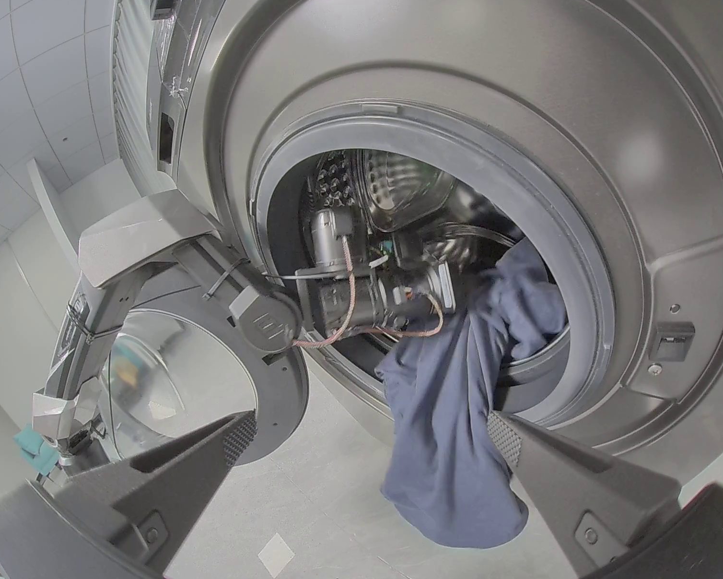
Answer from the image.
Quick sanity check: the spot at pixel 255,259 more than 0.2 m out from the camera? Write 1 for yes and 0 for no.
1
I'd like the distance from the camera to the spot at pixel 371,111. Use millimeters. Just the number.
99
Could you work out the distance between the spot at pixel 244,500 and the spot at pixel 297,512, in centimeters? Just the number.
23.4
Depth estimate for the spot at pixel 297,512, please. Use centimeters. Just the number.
51.5
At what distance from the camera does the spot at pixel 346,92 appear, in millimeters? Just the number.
100
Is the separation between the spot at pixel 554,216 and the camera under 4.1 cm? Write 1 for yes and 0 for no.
0
